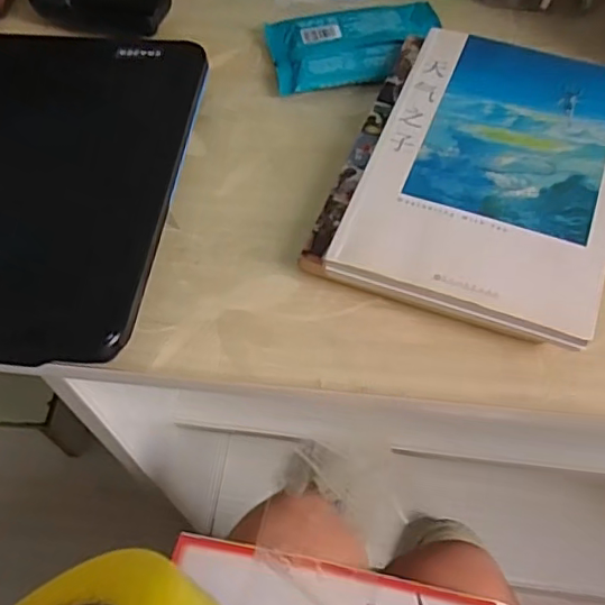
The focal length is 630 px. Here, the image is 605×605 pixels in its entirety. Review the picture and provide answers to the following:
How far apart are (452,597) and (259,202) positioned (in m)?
0.29

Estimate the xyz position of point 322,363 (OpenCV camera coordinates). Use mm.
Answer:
(11, 34, 350)

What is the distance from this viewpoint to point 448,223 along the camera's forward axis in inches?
14.02

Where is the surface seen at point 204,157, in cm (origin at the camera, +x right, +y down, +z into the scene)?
(-6.7, -9.9, 42.9)

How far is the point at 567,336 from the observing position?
32.3cm

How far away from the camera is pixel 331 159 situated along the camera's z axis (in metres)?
0.42

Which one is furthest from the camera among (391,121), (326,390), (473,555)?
(473,555)

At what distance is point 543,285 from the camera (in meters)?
0.34

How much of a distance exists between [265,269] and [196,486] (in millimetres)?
639

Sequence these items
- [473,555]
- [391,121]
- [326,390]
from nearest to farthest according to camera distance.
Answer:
[326,390] → [391,121] → [473,555]

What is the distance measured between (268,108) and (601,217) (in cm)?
23.5

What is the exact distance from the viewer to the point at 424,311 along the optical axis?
364 millimetres

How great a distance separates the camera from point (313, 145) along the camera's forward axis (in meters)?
0.43

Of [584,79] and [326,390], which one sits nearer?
[326,390]

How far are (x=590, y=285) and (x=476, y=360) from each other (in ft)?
0.24

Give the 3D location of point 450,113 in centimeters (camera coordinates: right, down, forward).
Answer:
(9.4, -12.0, 39.8)

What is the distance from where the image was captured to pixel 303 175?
1.376ft

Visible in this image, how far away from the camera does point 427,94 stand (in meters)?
0.41

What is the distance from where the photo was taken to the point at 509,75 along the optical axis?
0.41m

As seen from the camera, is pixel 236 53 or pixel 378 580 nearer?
pixel 378 580

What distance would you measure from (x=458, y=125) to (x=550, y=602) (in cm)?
91.3

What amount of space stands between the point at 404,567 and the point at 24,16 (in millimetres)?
528
